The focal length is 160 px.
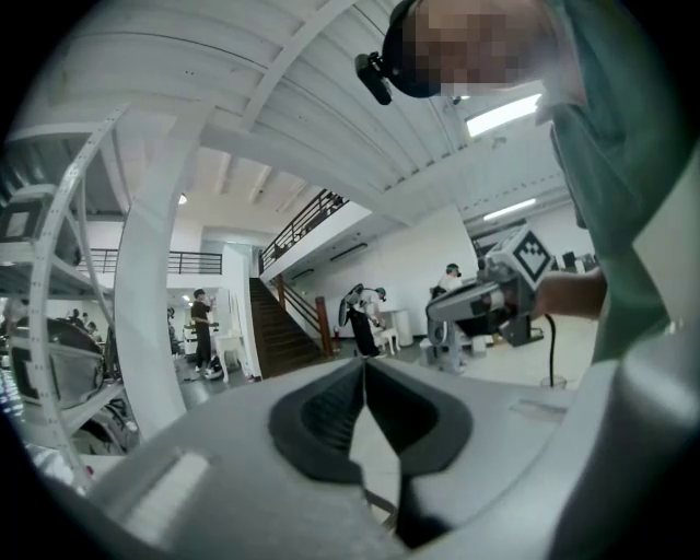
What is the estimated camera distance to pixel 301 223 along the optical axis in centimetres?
430.2

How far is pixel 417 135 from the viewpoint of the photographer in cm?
139.9

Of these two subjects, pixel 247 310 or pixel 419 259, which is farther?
pixel 419 259

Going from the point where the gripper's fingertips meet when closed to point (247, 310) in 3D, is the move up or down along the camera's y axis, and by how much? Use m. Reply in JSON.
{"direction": "down", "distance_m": 0.444}

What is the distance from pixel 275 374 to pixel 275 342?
805mm

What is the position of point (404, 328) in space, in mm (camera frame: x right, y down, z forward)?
(902, 971, 3069)

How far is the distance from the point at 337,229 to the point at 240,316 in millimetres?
2364

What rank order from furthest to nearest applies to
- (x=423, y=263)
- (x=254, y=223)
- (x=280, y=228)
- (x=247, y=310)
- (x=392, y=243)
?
1. (x=280, y=228)
2. (x=254, y=223)
3. (x=392, y=243)
4. (x=423, y=263)
5. (x=247, y=310)

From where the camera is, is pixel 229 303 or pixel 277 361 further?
pixel 229 303

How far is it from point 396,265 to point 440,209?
149.4 centimetres

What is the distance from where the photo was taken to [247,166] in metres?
4.053

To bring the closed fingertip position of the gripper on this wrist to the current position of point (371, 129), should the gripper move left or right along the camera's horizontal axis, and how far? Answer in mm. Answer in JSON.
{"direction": "right", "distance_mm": 128}

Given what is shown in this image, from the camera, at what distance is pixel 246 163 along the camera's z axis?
3918mm

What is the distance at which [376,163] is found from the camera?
1.788m

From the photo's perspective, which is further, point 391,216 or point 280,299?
point 280,299

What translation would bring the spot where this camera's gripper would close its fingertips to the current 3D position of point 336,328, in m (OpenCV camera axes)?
(-0.623, 1.402, 4.557)

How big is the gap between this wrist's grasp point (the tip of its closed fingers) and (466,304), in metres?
0.155

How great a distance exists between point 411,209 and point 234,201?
20.786 ft

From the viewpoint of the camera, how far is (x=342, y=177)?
1721 mm

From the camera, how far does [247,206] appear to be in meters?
5.528

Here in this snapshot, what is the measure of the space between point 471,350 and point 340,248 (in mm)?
3727

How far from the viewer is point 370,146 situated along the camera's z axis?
59.73 inches

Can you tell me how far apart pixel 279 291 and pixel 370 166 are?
4.123m

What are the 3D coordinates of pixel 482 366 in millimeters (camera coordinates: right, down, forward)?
(1820, 1286, 1894)

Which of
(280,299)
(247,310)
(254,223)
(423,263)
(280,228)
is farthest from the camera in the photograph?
(280,228)

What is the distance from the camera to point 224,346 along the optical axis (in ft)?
7.079

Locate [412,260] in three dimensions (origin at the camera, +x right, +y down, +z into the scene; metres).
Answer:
(1.161, -0.376, 3.362)
